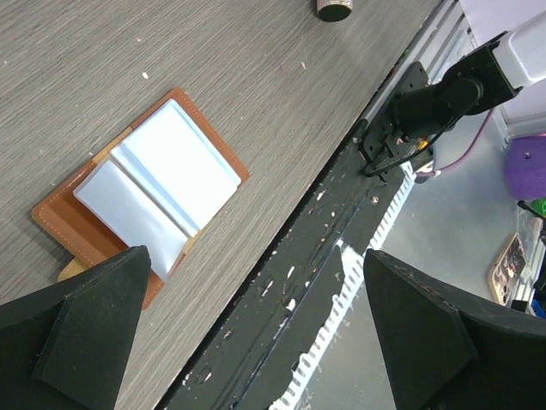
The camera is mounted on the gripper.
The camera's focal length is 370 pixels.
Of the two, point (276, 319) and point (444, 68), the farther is point (444, 68).
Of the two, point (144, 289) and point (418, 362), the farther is point (144, 289).
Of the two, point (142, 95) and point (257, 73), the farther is point (257, 73).
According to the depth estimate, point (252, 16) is 376 mm from the camera.
